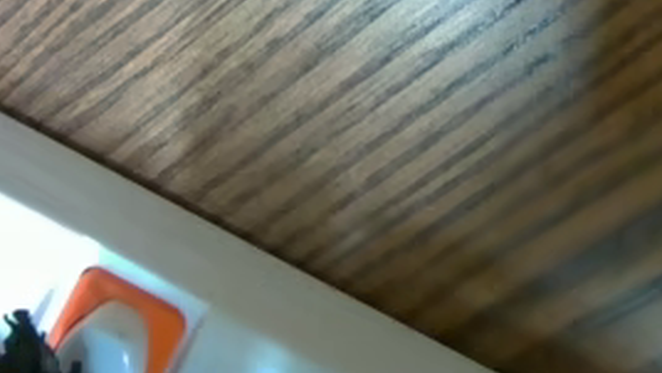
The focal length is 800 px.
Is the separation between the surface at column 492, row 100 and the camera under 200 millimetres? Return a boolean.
True
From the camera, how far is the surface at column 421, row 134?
That's 10.8 centimetres.
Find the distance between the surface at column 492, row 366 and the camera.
That's 11.6 centimetres.
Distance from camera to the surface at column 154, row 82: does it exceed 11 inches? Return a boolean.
False
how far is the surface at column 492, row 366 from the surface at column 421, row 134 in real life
Best guess: 3.5 centimetres.
